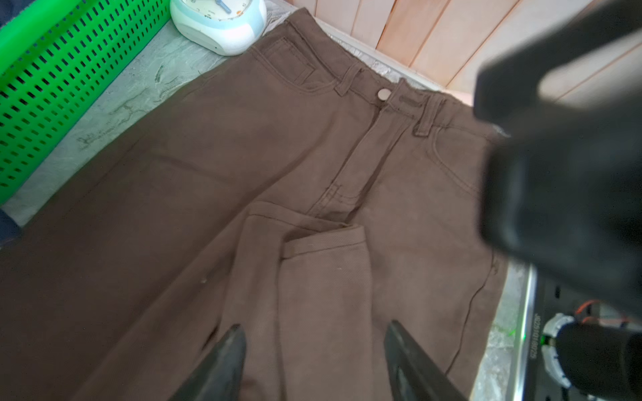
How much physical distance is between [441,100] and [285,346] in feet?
0.978

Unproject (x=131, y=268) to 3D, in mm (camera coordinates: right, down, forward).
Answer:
(-167, 52, 206)

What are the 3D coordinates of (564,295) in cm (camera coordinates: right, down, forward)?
(27.8, 9.1, 24.9)

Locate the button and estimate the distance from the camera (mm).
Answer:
(383,94), 284 mm

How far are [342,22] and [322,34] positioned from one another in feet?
0.393

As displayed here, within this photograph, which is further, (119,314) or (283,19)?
(283,19)

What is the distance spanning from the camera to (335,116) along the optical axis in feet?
0.884

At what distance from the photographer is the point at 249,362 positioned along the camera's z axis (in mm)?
196

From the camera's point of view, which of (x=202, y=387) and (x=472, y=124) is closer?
(x=202, y=387)

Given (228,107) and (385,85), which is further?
(385,85)

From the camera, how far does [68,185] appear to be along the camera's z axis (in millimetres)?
214

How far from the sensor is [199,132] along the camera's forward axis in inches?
9.38

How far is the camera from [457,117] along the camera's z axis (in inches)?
10.08

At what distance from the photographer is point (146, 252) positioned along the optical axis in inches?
8.31

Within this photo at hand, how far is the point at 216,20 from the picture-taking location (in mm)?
260

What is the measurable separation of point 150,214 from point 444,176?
29.7 centimetres

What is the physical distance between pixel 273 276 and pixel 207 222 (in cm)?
8.3

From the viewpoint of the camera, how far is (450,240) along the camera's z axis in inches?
9.13
